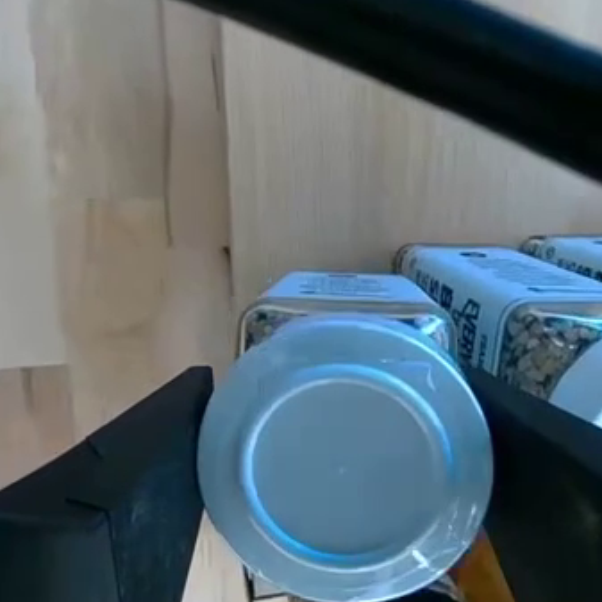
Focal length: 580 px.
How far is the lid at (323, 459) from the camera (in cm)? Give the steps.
Physical size ~ 4.2 cm
Opposite edges: (197, 459), (492, 459)
Size in pixels = 492 - 197 = 295 px
Distance from the camera = focal length * physical size / size in pixels = 580 * 4.2 / 295 = 8.3 cm
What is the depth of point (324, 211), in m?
0.19
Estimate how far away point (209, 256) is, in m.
0.24
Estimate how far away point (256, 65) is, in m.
0.18
